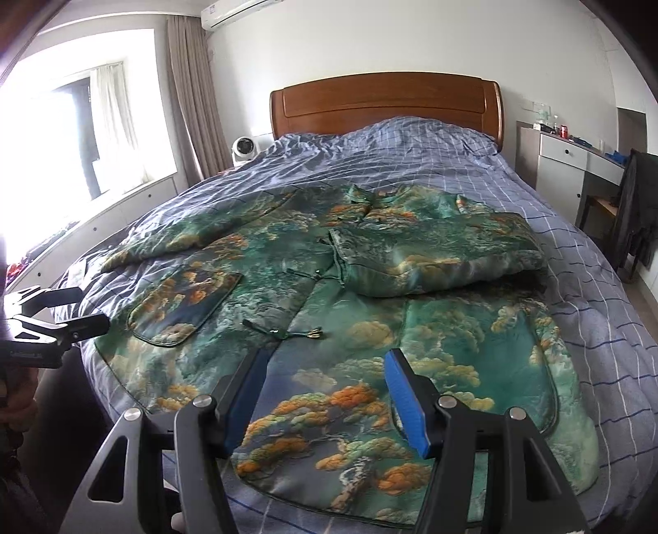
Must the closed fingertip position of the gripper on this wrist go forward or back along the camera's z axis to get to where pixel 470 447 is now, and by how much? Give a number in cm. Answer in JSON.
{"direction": "back", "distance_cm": 7.8}

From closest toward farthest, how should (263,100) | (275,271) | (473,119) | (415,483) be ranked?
1. (415,483)
2. (275,271)
3. (473,119)
4. (263,100)

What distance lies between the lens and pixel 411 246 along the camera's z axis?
27.3cm

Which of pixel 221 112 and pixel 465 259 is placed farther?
pixel 221 112

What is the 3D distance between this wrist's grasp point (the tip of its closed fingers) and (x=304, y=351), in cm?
8.2

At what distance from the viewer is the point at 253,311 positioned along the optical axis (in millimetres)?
266

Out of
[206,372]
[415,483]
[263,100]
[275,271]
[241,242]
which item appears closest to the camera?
[415,483]

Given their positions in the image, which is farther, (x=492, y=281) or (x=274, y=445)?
(x=492, y=281)

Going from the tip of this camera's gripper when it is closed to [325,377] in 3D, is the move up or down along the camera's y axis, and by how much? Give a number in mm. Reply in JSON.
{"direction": "down", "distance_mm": 34}

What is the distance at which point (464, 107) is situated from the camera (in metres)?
1.283

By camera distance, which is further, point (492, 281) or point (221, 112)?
point (221, 112)

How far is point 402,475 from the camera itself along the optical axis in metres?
0.115

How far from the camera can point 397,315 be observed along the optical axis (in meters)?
0.229

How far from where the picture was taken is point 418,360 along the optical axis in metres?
0.183

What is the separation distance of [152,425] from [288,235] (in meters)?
0.391

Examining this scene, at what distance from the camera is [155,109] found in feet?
5.520

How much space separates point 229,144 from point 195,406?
2882mm

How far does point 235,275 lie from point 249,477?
0.264 m

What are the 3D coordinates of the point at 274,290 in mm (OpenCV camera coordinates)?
(-56, 9, 293)

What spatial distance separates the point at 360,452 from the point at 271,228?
1.369 ft

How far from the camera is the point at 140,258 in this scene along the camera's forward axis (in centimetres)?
47.9

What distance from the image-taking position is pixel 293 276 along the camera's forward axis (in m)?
0.315

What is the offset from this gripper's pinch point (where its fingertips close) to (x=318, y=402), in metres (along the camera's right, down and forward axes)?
(-0.004, 0.047, 0.034)

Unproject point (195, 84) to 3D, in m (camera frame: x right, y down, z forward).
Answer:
(-1.271, -1.983, 1.713)

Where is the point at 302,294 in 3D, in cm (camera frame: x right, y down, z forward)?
(-2.3, 1.3, 28.3)

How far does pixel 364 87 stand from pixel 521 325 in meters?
2.004

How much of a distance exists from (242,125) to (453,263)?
2.661 m
